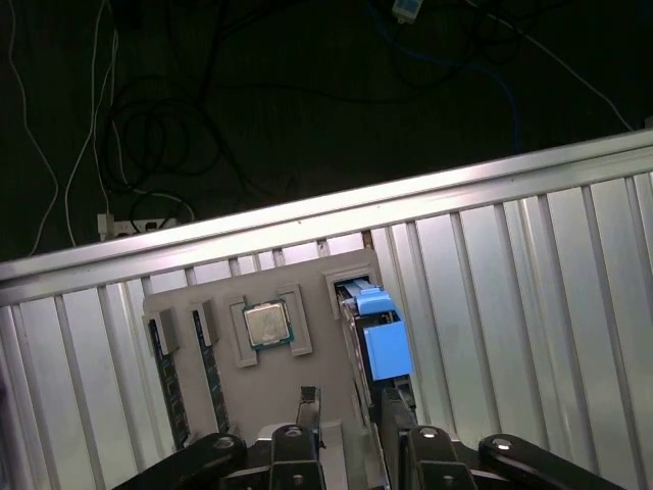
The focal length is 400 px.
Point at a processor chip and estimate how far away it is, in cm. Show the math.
Location: (266, 319)
Opposite edges: (262, 303), (272, 345)
Size in the image = sqrt((272 - 262)^2 + (345 - 303)^2) = 43 px
Actual size: about 3.6 cm
Distance = focal length * actual size / size in the image = 400 * 3.6 / 43 = 33.5 cm
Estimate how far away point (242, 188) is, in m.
1.188
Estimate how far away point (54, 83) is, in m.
1.194
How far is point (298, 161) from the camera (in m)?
1.186
